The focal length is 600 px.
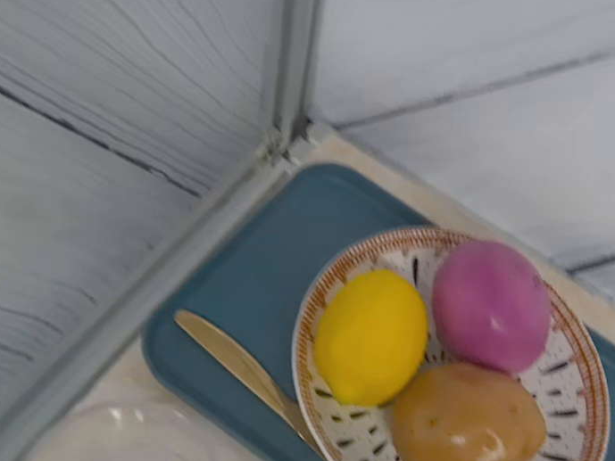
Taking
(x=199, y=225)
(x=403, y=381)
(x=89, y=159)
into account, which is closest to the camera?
(x=403, y=381)

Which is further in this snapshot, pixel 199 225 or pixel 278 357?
pixel 199 225

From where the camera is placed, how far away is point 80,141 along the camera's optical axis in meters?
0.36

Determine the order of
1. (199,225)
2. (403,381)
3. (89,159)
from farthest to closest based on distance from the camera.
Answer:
(199,225) > (89,159) > (403,381)

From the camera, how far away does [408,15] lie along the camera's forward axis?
0.45 m

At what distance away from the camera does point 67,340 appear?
1.270 feet

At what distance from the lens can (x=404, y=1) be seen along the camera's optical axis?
0.44m

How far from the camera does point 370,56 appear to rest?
1.574 ft

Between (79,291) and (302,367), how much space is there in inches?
6.24

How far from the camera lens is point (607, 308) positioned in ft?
1.47

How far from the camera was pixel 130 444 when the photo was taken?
338 millimetres

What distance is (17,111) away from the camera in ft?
1.05

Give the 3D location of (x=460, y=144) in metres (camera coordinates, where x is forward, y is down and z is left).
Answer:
(0.470, -0.059, -0.120)

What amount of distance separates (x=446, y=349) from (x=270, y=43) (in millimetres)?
250

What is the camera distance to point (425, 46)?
0.45 metres

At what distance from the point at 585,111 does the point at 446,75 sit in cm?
10.1

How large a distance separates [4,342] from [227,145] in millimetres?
207

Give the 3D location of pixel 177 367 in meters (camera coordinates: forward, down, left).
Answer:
(0.371, 0.082, 0.079)

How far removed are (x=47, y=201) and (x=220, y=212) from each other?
0.14m

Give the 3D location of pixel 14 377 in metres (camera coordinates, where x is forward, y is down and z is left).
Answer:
(0.368, 0.086, 0.175)

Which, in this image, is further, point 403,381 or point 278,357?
point 278,357

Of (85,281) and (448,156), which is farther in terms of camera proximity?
(448,156)

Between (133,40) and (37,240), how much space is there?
12.0cm
